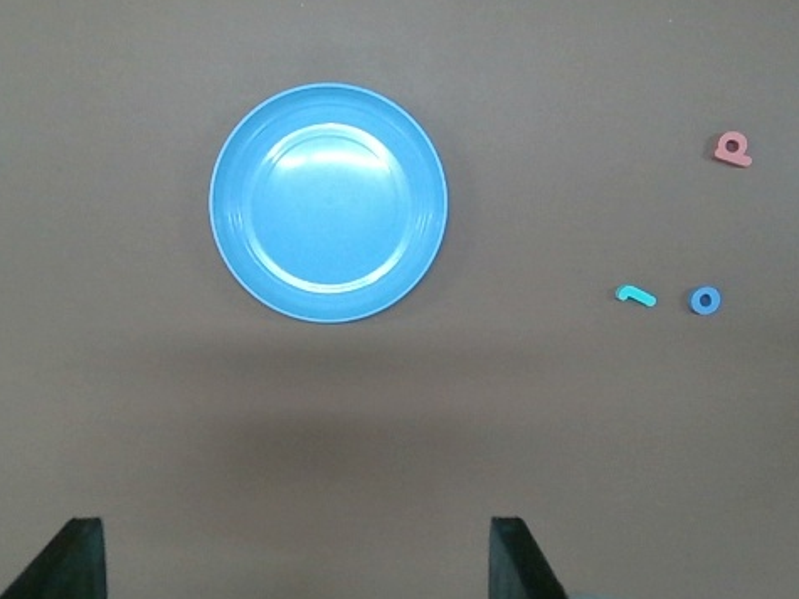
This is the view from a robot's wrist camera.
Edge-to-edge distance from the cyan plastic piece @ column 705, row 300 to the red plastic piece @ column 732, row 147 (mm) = 104 millimetres
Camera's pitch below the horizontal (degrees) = 81°
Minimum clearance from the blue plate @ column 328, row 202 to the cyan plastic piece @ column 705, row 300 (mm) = 226 millimetres
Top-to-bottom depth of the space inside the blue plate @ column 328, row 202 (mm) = 18 millimetres
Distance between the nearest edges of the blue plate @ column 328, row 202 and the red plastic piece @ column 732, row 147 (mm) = 230 millimetres
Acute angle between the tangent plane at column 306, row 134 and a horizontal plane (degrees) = 6°
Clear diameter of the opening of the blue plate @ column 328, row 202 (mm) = 186 millimetres
